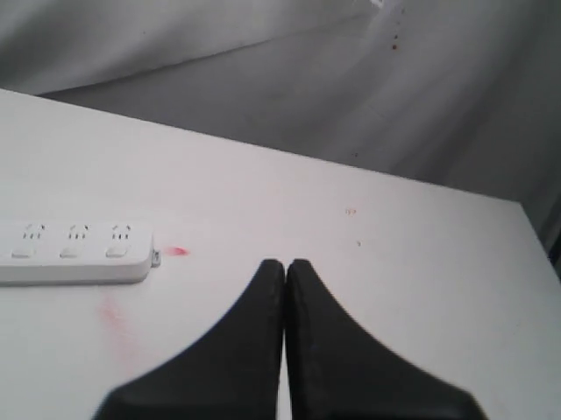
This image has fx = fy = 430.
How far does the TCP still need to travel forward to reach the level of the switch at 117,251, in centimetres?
around 29.2cm
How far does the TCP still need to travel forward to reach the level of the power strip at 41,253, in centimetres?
around 28.0cm
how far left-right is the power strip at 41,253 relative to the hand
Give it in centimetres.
left: 23.1cm
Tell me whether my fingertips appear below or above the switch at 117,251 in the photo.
below
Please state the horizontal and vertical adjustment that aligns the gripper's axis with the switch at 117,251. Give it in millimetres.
left: 162mm, down: 137mm
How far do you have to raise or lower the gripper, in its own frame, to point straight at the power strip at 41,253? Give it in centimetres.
down: 13.2cm
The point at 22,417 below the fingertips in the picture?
yes
